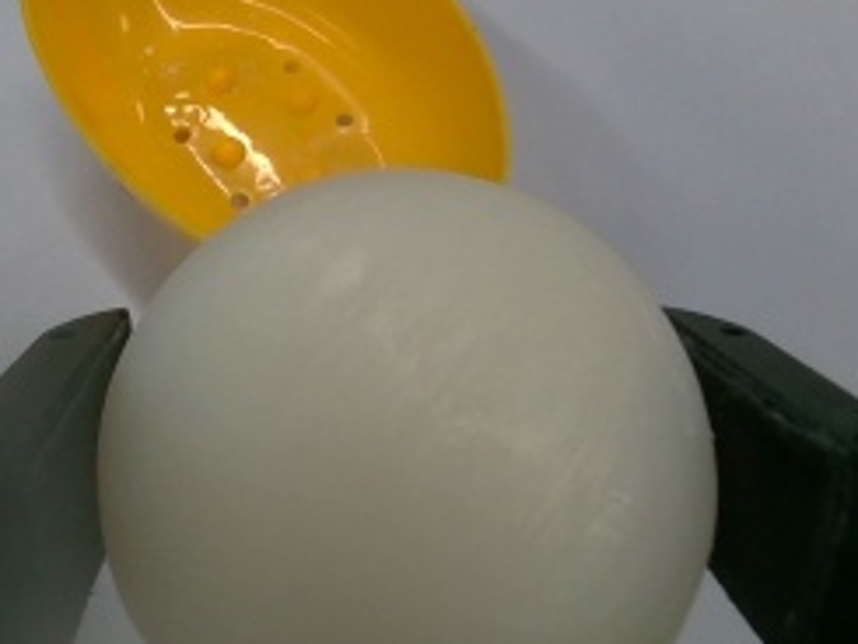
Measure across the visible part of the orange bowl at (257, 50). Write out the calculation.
True span ≈ 8.4 cm
Edge pixels: (50, 80), (452, 2)
Span in the image = √((452 - 50)² + (80 - 2)²) = 409 px
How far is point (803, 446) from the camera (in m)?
0.069
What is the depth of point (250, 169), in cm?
17.4
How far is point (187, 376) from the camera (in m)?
0.072
